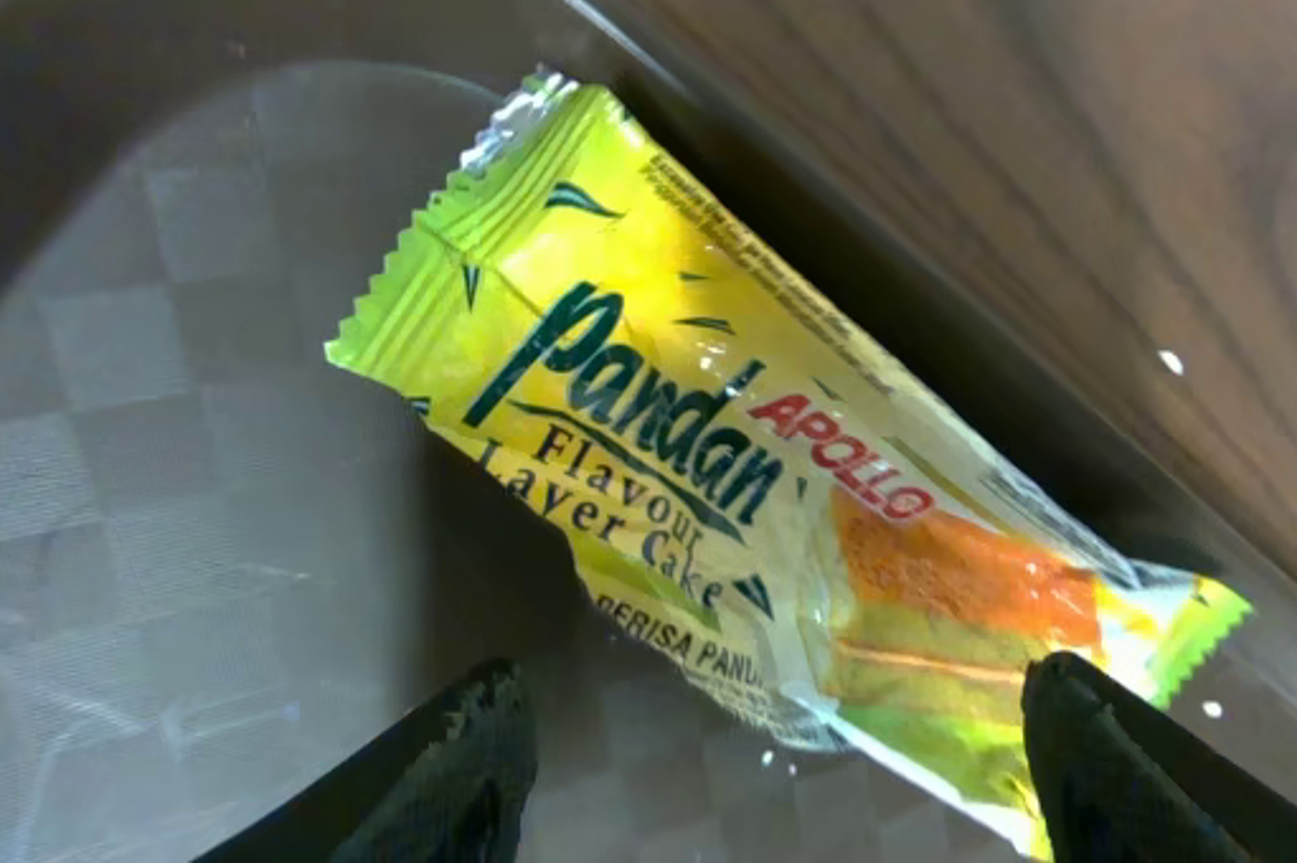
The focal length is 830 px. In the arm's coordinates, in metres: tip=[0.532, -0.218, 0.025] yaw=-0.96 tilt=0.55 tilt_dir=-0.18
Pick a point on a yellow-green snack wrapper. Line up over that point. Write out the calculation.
Yellow-green snack wrapper: pixel (821, 544)
Spot straight below the gripper: (711, 646)
Gap right in the image ≈ 0.018 m
Gap up in the image ≈ 0.012 m
Image right, in the arm's axes = (cos(yaw), sin(yaw)) = (cos(-0.96), sin(-0.96)) = (0.574, -0.819)
Image up, in the arm's axes = (-sin(yaw), cos(yaw)) = (0.819, 0.574)
Move = gap right × image right + gap up × image up = 0.018 × (0.574, -0.819) + 0.012 × (0.819, 0.574) = (0.020, -0.008) m
Target = tip + move = (0.532, -0.218) + (0.020, -0.008) = (0.552, -0.226) m
Distance to move = √(0.020² + (-0.008)²) = 0.022 m
Lined up already (within 0.02 m)? 0.022 ≥ 0.02, so no
